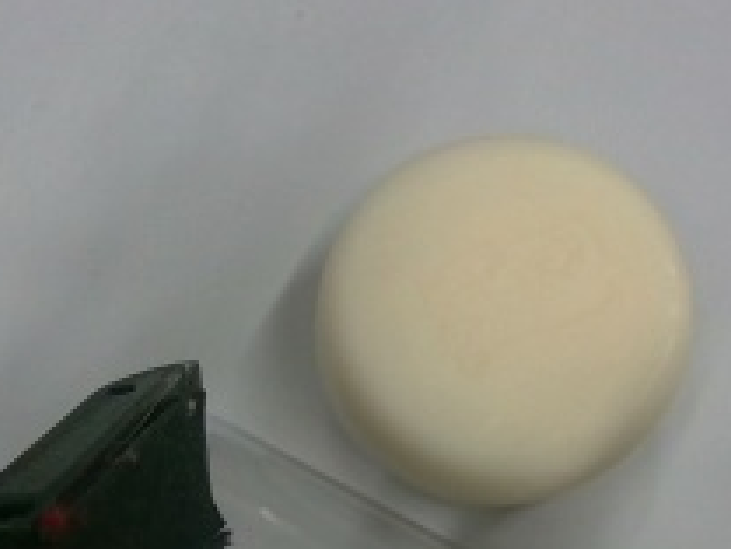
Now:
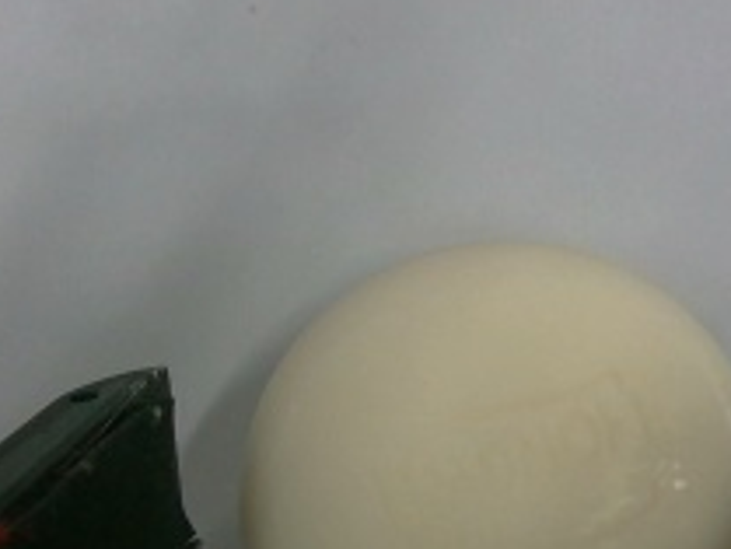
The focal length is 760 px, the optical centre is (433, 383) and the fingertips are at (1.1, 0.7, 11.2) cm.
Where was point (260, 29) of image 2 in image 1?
[305, 31]
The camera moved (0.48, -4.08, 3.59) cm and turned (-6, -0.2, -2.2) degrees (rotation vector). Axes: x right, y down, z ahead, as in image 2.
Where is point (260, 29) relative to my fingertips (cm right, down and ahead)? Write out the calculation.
Same point in image 1: (305, 31)
Lens distortion: small
With the camera's turn undone = (305, 31) rotated by (6, 0.2, 2.2) degrees = (316, -76)
Parallax in y = -76 − 29 = -105 px
Pixels from centre = -76 − 383 = -459 px
Depth = (focal length × move down − pixels from centre × move ahead) / parallax = (760 × (-4.08) − (-459) × 3.59) / (-105) = (-3100.8 − (-1647.81)) / (-105) = -1452.99 / (-105) = 13.8 cm
Right of the camera = (x − centre x) × depth / focal length = (260 − 433) × 13.8 / 760 = -3.1 cm
Down from the camera = (y − centre y) × depth / focal length = (29 − 383) × 13.8 / 760 = -6.4 cm
Offset = (right, down, depth) − fingertips = (-3.1, -6.4, 13.8) − (1.1, 0.7, 11.2) = (-4.2, -7.1, 2.6) cm
Is that point where the fingertips would close? no
